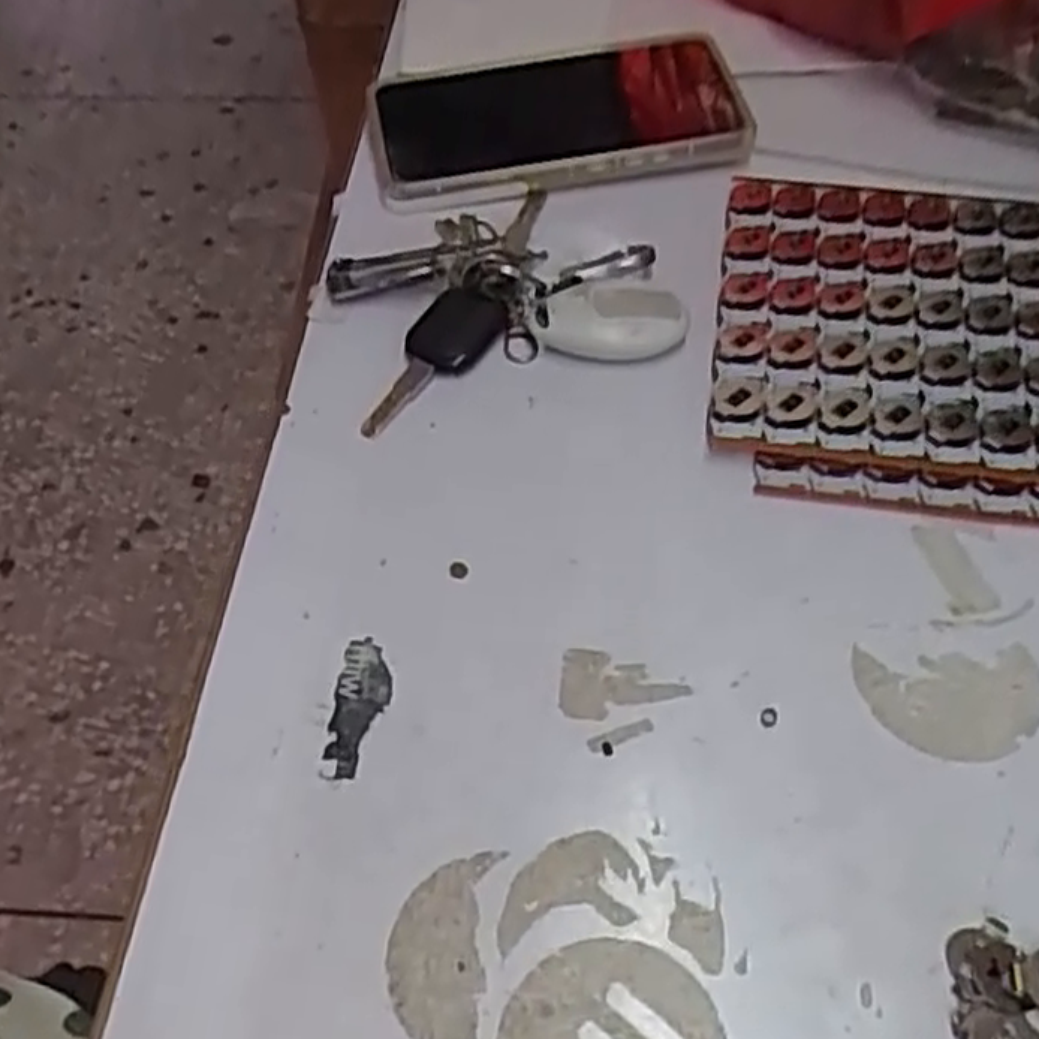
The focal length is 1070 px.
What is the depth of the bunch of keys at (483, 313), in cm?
42.0
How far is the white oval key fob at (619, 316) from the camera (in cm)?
40.3
